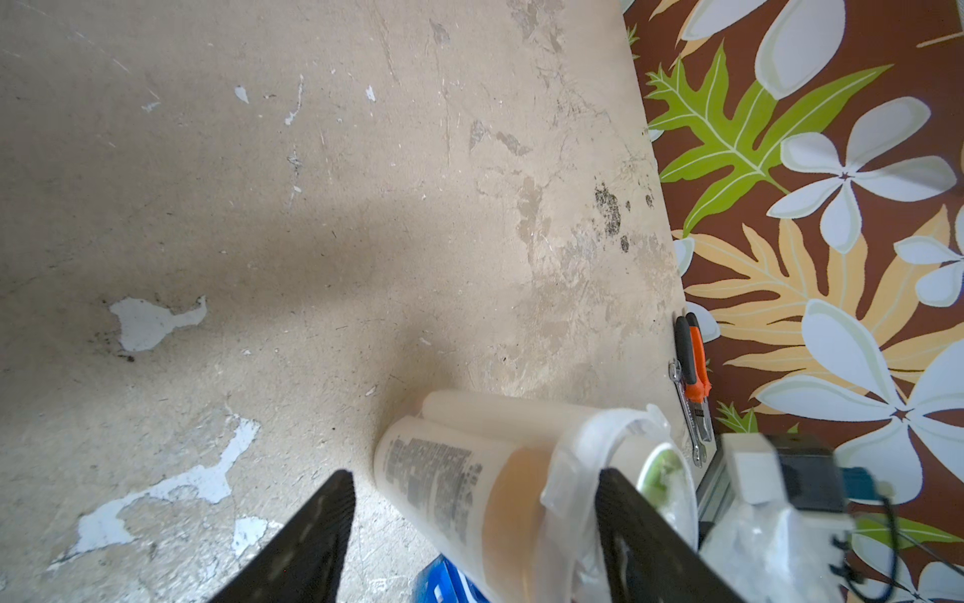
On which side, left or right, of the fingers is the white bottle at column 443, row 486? Left.
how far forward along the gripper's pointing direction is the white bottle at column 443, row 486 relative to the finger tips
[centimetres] Roughly 3 centimetres.
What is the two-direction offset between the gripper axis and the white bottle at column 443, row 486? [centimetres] Left by 2 centimetres; down by 4 centimetres.
